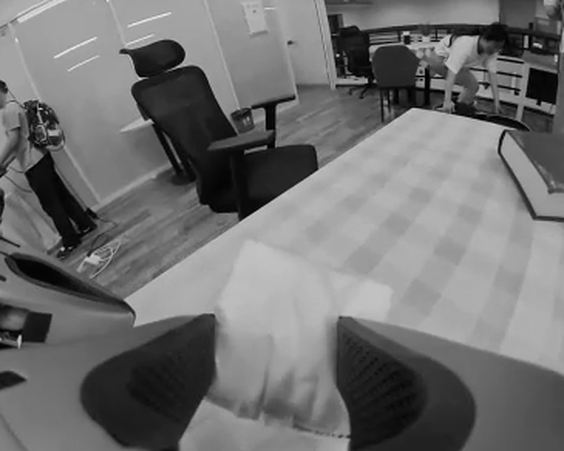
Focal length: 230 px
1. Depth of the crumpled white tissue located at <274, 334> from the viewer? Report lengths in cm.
About 9.4 cm.
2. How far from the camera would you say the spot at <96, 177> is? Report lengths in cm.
About 225.4 cm.
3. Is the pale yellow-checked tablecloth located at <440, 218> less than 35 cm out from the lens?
Yep.
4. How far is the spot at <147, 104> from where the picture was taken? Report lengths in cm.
About 73.7 cm.
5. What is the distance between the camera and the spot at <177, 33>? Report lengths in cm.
About 206.7 cm.
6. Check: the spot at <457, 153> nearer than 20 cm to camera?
Nope.
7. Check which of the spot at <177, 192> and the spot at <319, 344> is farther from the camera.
The spot at <177, 192>.
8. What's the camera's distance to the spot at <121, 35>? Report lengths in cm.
About 173.4 cm.
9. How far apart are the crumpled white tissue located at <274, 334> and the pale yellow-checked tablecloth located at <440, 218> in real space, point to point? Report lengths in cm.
About 27.0 cm.
